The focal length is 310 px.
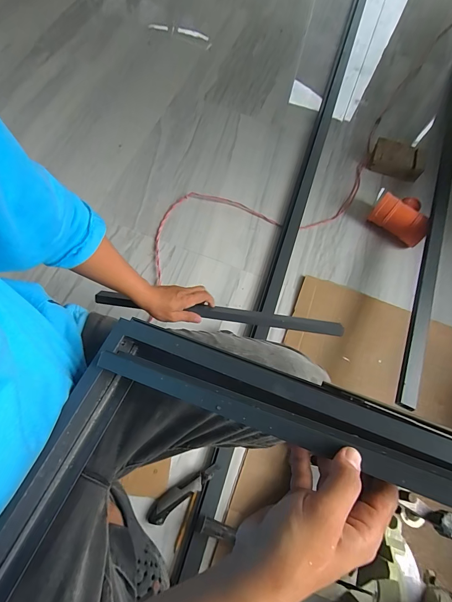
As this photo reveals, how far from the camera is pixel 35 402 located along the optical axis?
10.97 inches

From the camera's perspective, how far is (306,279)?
0.879 metres

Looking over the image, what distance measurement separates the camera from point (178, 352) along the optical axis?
0.334 m

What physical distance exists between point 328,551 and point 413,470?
0.089 metres

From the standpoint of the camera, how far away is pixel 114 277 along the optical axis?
0.506 metres

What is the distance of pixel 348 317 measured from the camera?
85.9 cm

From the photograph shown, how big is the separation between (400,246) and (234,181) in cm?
56.4

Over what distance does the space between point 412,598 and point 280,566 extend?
1.977ft

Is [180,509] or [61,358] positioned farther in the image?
[180,509]

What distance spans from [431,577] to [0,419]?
778mm

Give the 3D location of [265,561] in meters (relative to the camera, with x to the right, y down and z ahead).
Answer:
(0.025, 0.163, 0.190)

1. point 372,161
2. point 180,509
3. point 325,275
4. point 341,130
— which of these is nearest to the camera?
point 180,509

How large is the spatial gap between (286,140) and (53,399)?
106.8cm

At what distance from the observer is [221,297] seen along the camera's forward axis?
885 millimetres

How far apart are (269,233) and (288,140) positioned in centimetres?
37.9

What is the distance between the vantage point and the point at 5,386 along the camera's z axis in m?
0.237

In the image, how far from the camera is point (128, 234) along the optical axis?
90.0 centimetres

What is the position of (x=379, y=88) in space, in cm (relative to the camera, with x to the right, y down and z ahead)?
(55.2, -76.3, 117.8)

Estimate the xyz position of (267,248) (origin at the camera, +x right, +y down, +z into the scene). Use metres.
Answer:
(0.119, -0.149, 0.917)

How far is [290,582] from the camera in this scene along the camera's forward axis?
0.183m

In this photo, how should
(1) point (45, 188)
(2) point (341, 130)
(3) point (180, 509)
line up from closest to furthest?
(1) point (45, 188)
(3) point (180, 509)
(2) point (341, 130)

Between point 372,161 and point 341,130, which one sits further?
point 341,130
